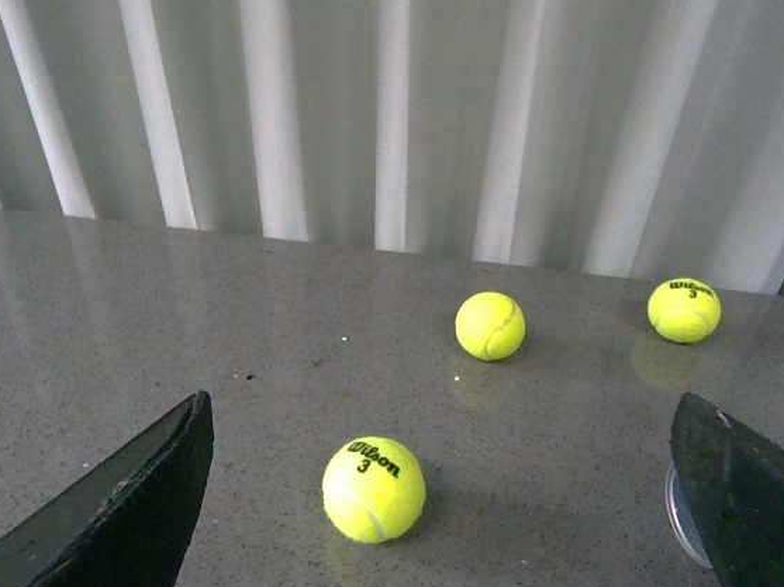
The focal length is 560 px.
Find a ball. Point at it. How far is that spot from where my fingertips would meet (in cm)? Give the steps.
Where the fingertips would meet: pixel (435, 416), depth ≈ 10.2 cm
Ball: pixel (373, 483), depth ≈ 34.8 cm
Ahead = object depth - fingertip depth = 34.8 - 10.2 = 24.6 cm
Right of the fingertips ≈ -1.7 cm
Down from the fingertips ≈ 9.3 cm
Distance = √(ahead² + right² + down²) = √(24.6² + (-1.7)² + 9.3²) = 26.4 cm
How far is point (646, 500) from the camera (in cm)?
41.8
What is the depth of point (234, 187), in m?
0.767
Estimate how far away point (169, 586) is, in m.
0.085
